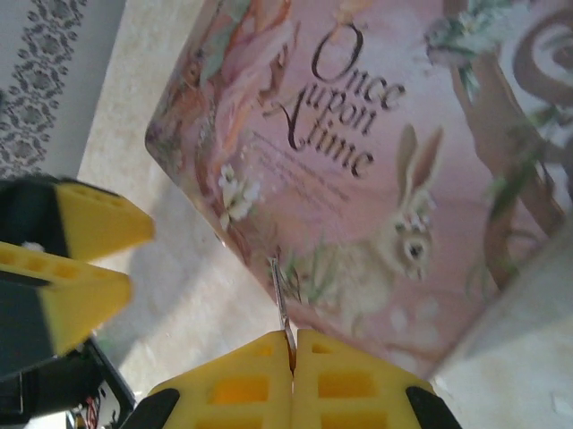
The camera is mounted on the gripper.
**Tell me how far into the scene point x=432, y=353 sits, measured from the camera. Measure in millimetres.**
Roughly 113mm.

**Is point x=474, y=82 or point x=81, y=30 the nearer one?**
Point x=474, y=82.

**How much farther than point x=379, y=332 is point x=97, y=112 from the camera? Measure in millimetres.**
Roughly 447mm.

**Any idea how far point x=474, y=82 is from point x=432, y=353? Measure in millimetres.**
Roughly 91mm.

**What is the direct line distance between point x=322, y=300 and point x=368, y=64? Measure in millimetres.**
Roughly 100mm.

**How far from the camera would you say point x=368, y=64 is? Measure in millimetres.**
Roughly 146mm.

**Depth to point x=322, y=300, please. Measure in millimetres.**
Roughly 143mm.

